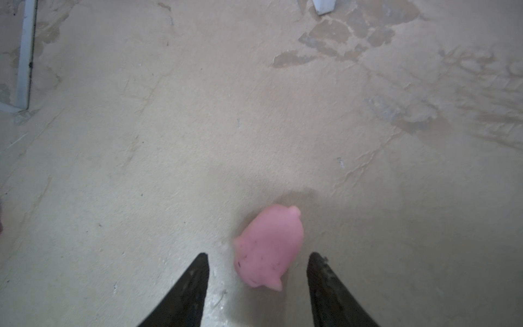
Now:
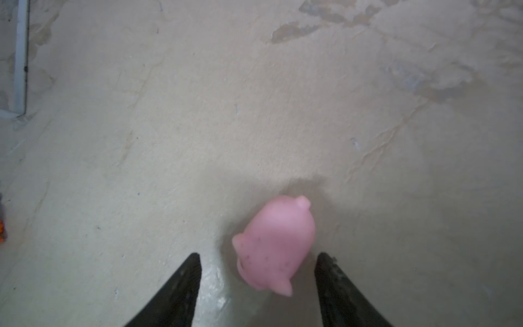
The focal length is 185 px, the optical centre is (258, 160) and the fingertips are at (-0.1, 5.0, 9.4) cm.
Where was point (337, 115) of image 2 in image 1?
[326, 137]
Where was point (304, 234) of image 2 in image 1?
[294, 239]
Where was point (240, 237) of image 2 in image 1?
[240, 239]
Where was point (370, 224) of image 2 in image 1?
[350, 232]
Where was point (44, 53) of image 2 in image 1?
[51, 51]
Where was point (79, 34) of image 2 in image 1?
[88, 37]
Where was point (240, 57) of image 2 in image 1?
[244, 76]
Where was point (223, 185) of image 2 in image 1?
[223, 192]
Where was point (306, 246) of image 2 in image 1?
[295, 250]
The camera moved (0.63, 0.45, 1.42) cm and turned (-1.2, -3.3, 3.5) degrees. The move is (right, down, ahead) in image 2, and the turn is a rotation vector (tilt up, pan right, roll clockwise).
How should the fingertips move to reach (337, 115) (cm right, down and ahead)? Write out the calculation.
In image 1: (326, 137)
Lens distortion: small, but non-square pixels can throw off triangulation
Depth by eye ≈ 11.3 cm
Right of the camera ≈ 4.8 cm
Down from the camera ≈ -2.6 cm
Offset = (right, down, depth) - fingertips = (4.8, -2.6, 11.3) - (-0.1, 5.0, 9.4) = (4.9, -7.6, 1.9) cm
Would the fingertips close on that exact spot? no
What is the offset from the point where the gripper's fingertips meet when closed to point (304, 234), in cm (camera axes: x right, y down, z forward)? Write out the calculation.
In image 1: (294, 239)
Lens distortion: small
Without the rotation = (294, 239) rotated by (1.2, 3.3, -3.5) degrees = (310, 233)
Shift in x = 310 - 304 = 6 px, too small to triangulate
Depth by eye ≈ 8.6 cm
Right of the camera ≈ 2.2 cm
Down from the camera ≈ 3.2 cm
Offset = (right, down, depth) - fingertips = (2.2, 3.2, 8.6) - (-0.1, 5.0, 9.4) = (2.3, -1.8, -0.8) cm
Would the fingertips close on that exact spot? no
